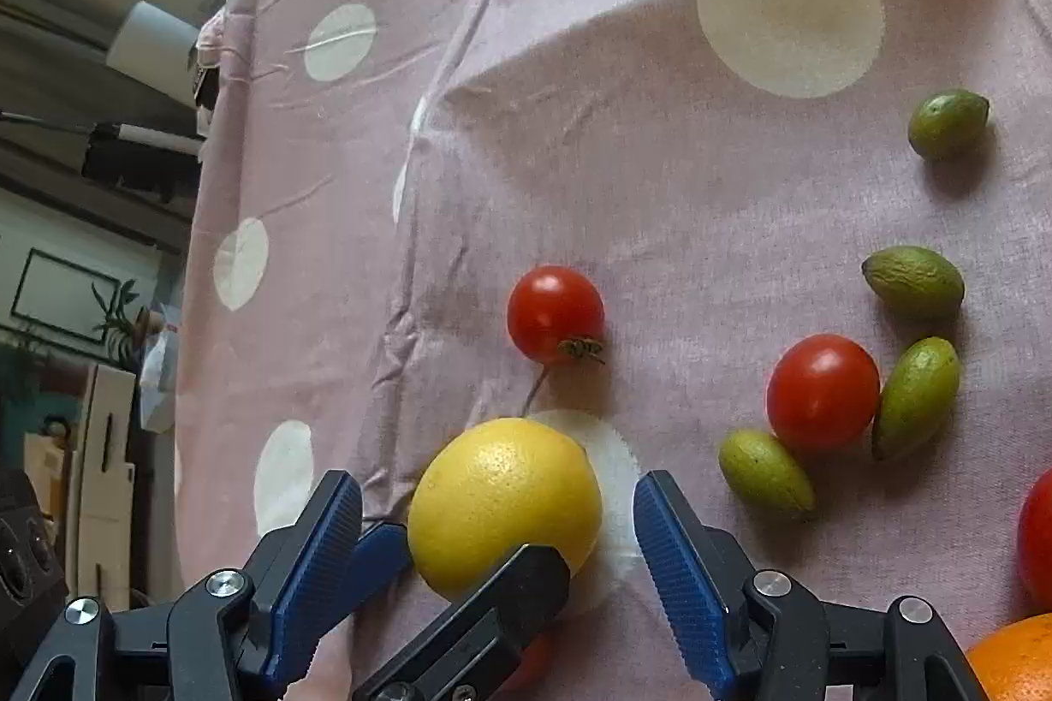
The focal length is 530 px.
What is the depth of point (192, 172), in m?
1.15
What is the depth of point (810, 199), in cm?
13.4
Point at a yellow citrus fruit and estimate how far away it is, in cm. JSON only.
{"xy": [509, 484], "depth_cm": 12.6}
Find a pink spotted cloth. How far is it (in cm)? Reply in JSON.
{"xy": [675, 114], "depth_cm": 16.3}
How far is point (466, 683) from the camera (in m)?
0.08
